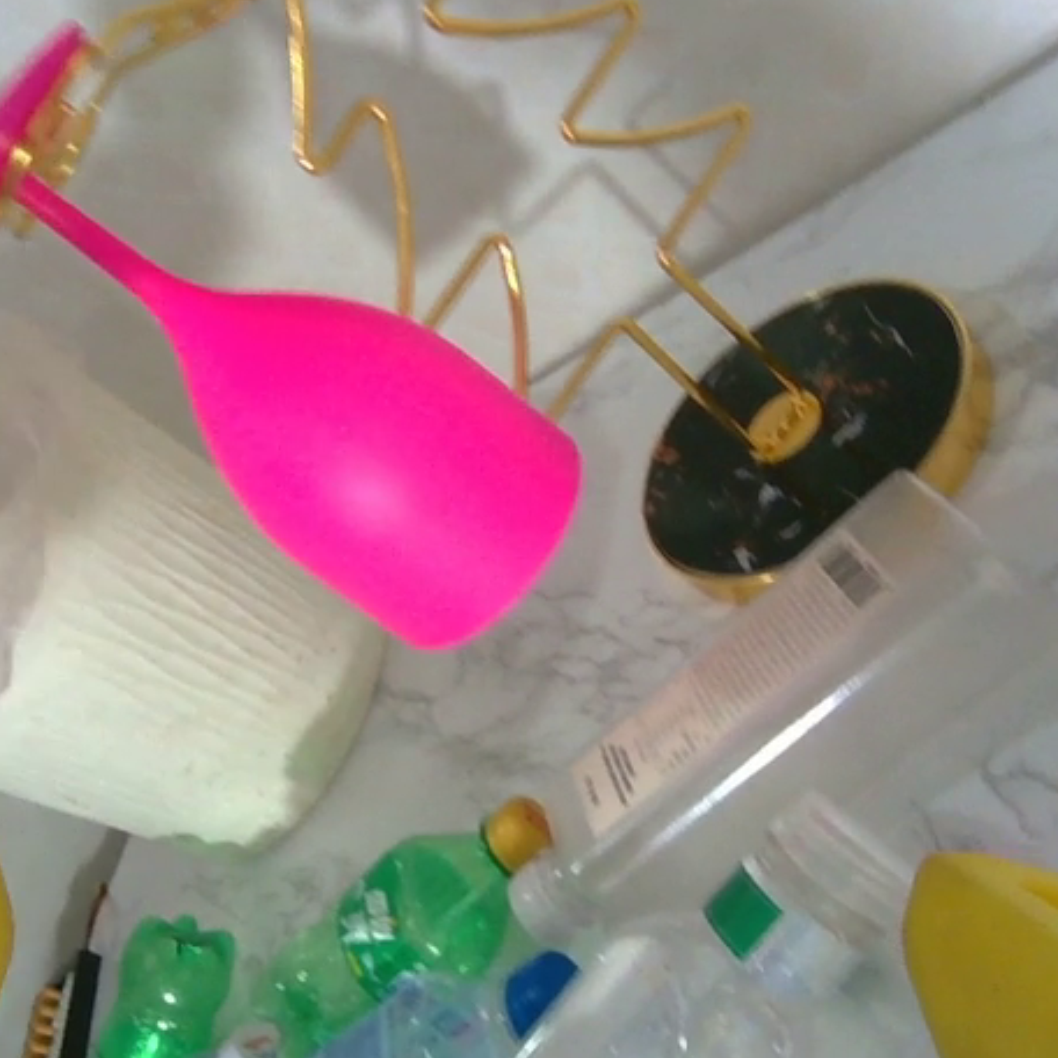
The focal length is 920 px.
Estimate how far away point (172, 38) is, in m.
0.49
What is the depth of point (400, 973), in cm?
35.7
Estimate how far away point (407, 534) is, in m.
0.24
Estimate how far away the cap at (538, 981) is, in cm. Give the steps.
Real span ≈ 2.7 cm
Endpoints: (508, 1018), (560, 955)
Span in pixels = √((560 - 508)² + (1018 - 955)²) = 82 px
Distance from the camera = focal length × real span / span in pixels = 920 × 2.7 / 82 = 30.3 cm
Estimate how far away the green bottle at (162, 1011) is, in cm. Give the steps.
Real span ≈ 5.3 cm
Endpoints: (117, 998), (213, 1026)
Span in pixels = √((213 - 117)² + (1026 - 998)²) = 100 px
Distance from the camera = focal length × real span / span in pixels = 920 × 5.3 / 100 = 48.8 cm
